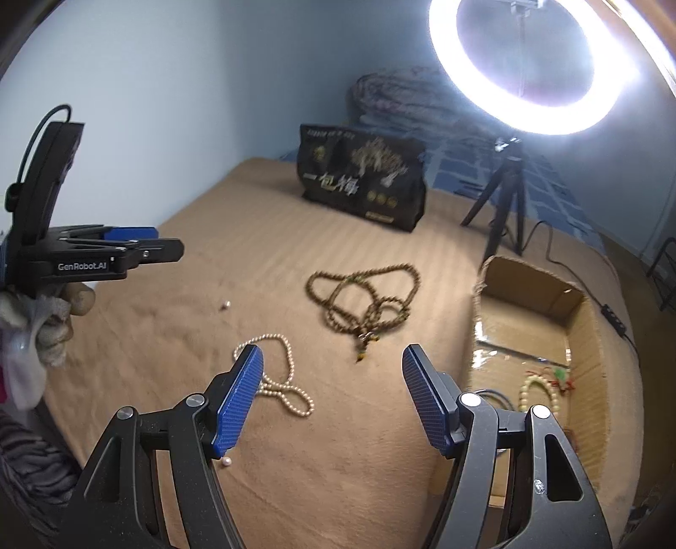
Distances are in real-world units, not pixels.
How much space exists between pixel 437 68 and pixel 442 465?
3.927 feet

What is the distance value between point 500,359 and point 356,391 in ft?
0.535

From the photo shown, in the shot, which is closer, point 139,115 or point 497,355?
point 497,355

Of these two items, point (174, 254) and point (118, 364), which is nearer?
point (174, 254)

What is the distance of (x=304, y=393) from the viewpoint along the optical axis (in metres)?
0.232

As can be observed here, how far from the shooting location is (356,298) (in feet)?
1.028

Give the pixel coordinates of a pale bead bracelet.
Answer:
(538,393)

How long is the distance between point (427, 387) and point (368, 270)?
0.258m

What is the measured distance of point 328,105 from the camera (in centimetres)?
86.1

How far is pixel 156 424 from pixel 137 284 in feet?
1.291

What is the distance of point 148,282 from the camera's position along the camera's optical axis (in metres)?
0.345

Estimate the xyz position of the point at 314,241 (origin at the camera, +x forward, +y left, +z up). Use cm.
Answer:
(39.5, 2.8, 6.0)

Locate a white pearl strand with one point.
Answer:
(277, 387)

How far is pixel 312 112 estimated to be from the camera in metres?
0.798

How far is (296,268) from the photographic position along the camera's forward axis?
0.356 m

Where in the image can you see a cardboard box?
[587, 338]

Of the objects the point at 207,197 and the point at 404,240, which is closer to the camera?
the point at 404,240

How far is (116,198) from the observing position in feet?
1.159

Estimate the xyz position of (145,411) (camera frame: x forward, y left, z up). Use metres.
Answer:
(0.208, 0.212, -0.148)

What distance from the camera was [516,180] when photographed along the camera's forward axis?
0.272 m
